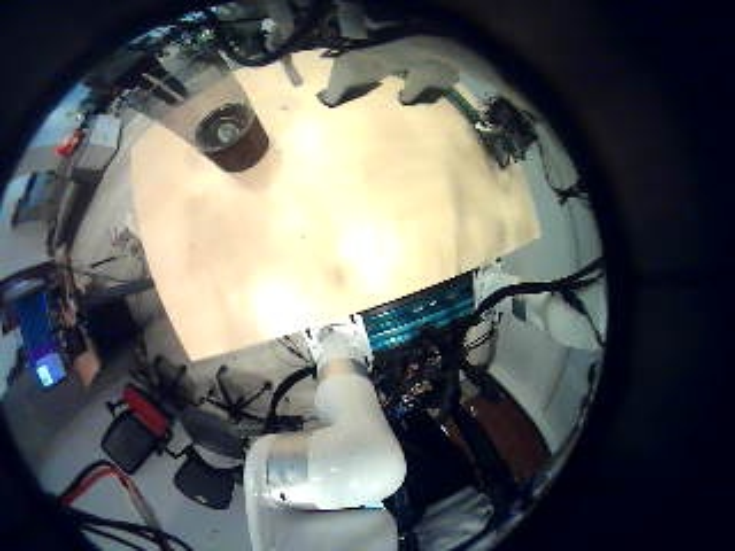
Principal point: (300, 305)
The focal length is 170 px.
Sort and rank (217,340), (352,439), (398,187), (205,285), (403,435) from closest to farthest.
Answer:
(352,439), (398,187), (205,285), (217,340), (403,435)

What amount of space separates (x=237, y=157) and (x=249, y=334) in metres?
0.355

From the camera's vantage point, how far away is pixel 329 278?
323 millimetres

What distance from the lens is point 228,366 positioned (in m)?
1.321

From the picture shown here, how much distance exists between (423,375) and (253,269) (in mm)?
604

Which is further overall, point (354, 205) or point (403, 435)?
point (403, 435)

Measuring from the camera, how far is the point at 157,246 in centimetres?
34.2

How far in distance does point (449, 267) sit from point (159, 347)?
208.1 cm

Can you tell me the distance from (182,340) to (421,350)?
2.118 ft

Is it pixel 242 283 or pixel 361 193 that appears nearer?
pixel 361 193

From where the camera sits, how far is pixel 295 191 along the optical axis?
0.286 meters

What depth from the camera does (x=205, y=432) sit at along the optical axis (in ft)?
2.798

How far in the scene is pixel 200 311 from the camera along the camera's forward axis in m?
0.373

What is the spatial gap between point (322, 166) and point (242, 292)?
0.981 feet

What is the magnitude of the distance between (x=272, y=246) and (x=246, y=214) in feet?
0.276

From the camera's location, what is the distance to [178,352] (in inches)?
53.22

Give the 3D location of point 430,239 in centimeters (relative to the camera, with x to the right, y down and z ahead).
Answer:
(26.1, -13.1, 27.7)

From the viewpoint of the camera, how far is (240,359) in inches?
50.77

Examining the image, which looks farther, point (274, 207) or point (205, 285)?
point (205, 285)

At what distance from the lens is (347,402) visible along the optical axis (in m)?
0.191

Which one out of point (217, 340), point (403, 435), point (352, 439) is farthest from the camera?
point (403, 435)

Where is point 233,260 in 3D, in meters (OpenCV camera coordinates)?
(-0.137, -0.092, 0.333)

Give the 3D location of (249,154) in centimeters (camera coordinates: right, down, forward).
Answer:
(-9.2, -27.4, 24.0)
